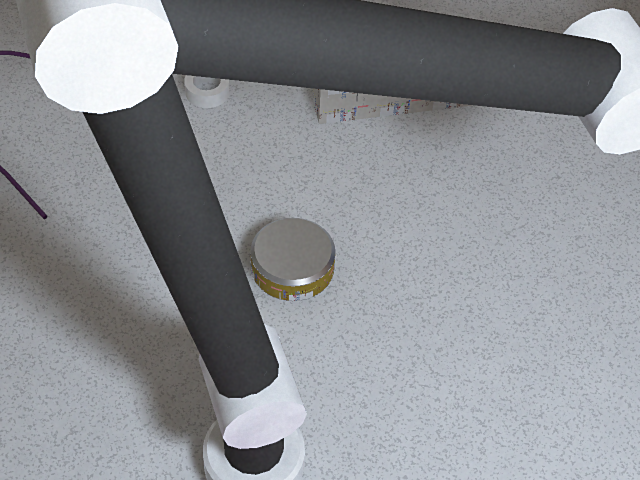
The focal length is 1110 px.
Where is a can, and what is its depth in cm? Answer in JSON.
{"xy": [292, 259], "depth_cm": 109.5}
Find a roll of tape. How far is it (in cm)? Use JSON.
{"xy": [206, 95], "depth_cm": 125.0}
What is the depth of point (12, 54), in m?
1.30
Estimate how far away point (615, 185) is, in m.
1.21
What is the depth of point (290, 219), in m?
1.12
